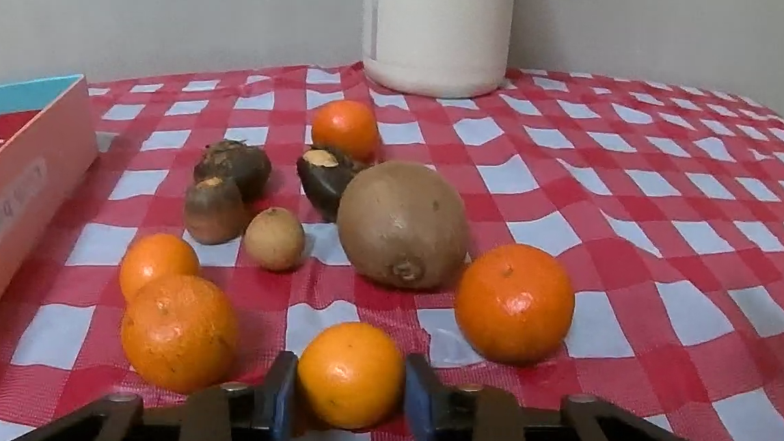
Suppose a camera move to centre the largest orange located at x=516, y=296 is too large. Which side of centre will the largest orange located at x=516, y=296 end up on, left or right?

Left

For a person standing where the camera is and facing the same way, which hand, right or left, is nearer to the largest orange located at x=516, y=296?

Right

